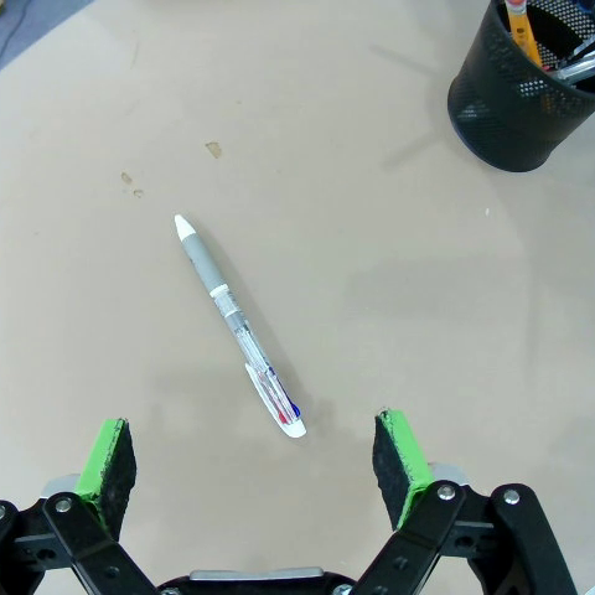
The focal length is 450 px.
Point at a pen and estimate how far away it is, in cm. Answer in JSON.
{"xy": [239, 325], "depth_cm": 24.1}
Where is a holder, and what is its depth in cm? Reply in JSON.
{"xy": [531, 94], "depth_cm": 16.4}
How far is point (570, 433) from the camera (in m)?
0.21
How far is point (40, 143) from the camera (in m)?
0.28
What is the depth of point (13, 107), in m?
0.29
